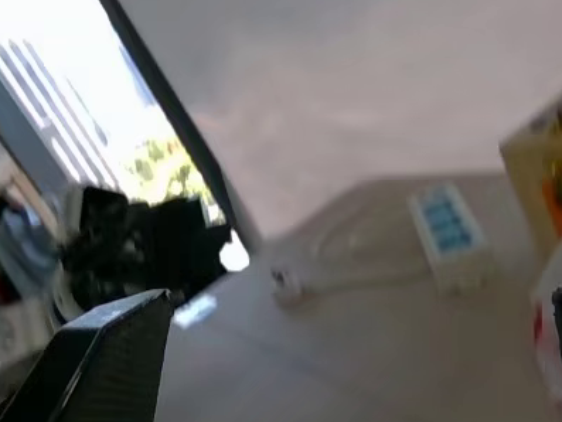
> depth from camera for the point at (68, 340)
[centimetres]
7.5 cm
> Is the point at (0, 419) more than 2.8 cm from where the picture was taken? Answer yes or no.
Yes
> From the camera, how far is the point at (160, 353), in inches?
3.8 in
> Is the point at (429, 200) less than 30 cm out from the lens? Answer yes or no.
No
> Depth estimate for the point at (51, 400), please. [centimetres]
6.5 cm
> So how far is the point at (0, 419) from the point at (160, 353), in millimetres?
35 mm
